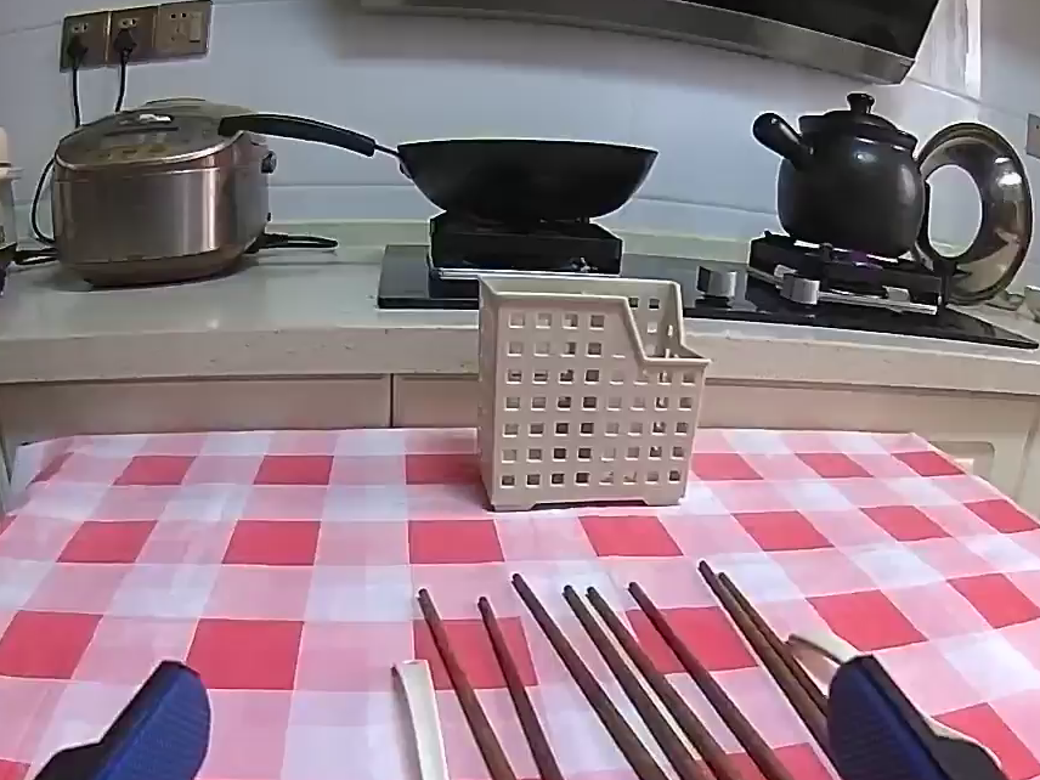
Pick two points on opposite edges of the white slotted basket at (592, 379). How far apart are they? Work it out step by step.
Physical size: about 14.7 cm
Edge pixels: (480, 393), (701, 393)
Apparent size = 701 - 480 = 221 px
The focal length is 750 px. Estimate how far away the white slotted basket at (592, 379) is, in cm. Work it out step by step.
Depth = focal length * physical size / apparent size = 750 * 14.7 / 221 = 49.9 cm
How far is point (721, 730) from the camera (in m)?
0.305
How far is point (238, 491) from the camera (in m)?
0.506
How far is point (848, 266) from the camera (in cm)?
85.5
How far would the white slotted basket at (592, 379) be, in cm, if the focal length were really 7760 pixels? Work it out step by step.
Depth = focal length * physical size / apparent size = 7760 * 14.7 / 221 = 516.2 cm
